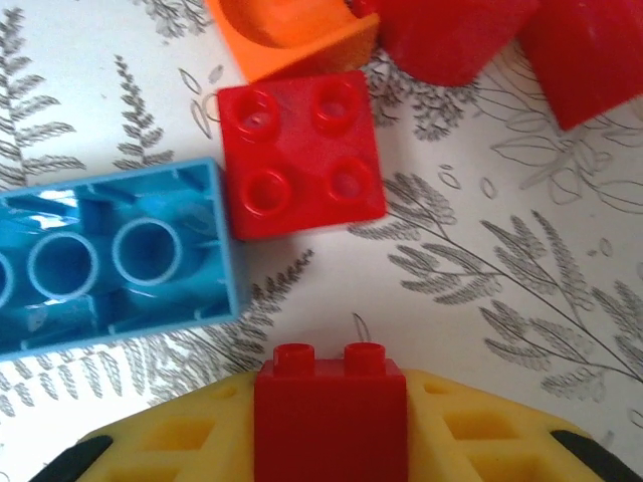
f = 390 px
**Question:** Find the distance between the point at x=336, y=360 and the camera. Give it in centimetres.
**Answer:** 9.2

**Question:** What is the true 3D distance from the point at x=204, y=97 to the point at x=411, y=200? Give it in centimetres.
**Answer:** 5.9

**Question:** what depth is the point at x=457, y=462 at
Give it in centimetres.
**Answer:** 5.5

